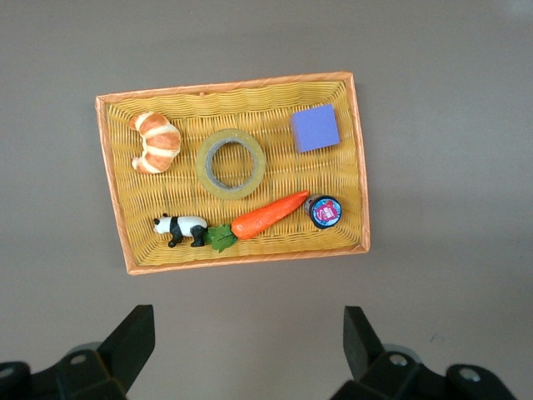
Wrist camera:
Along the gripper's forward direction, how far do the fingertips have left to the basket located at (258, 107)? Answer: 39.5 centimetres
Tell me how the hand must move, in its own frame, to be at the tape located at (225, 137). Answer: 5.9 centimetres to the left, then 13.6 centimetres up, then 35.6 centimetres forward
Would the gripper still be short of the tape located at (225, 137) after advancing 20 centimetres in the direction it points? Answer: yes
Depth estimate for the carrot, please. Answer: 53.6 centimetres
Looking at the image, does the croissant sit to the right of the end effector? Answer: no
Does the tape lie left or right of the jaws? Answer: left
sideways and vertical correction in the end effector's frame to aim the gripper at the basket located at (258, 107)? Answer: 0.8 centimetres to the left, then 18.9 centimetres up
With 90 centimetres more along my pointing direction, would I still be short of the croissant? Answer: no
